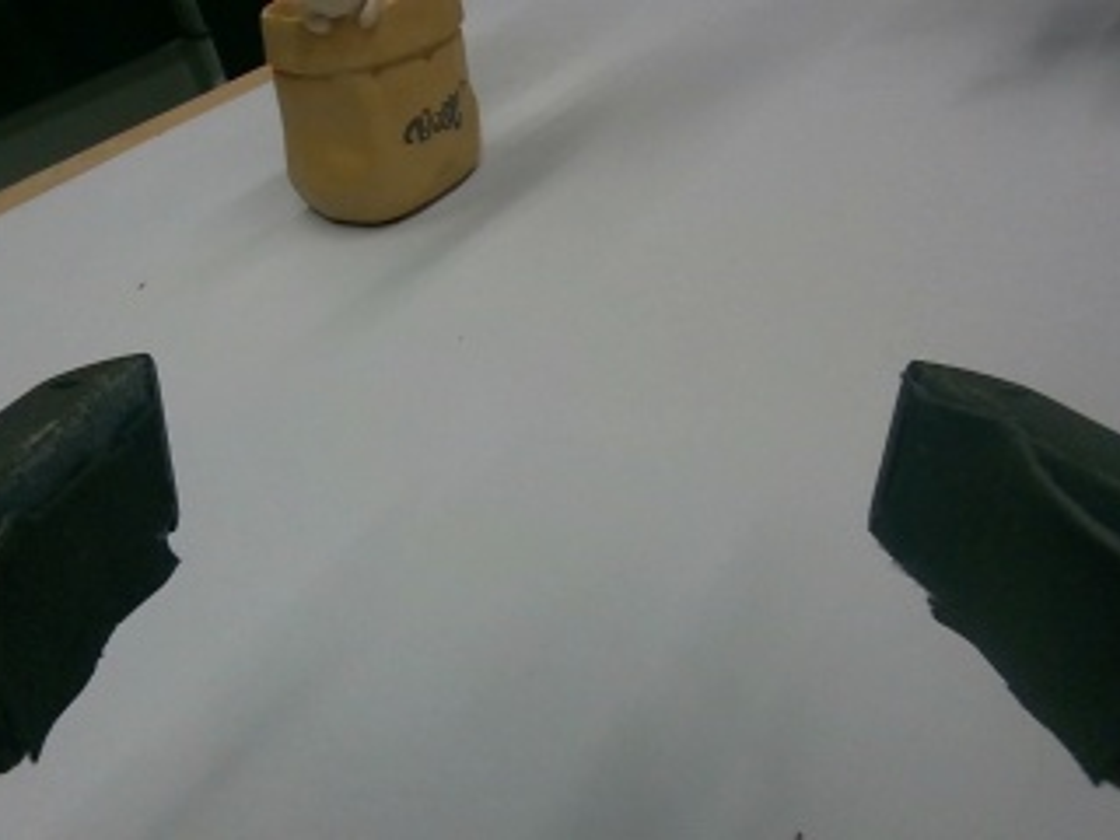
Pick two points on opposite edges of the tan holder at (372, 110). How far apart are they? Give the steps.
Physical size ≈ 7.7 cm
Edge pixels: (282, 119), (473, 91)
Size in the image = √((473 - 282)² + (119 - 91)²) = 193 px
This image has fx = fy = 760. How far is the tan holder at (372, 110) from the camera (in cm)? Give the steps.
Distance from the camera = focal length · physical size / size in the image = 760 · 7.7 / 193 = 30.3 cm
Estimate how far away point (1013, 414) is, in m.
0.074
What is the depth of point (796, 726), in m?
0.140
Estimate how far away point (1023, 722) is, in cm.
13.5
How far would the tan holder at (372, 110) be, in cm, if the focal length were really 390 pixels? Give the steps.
Distance from the camera = focal length · physical size / size in the image = 390 · 7.7 / 193 = 15.6 cm
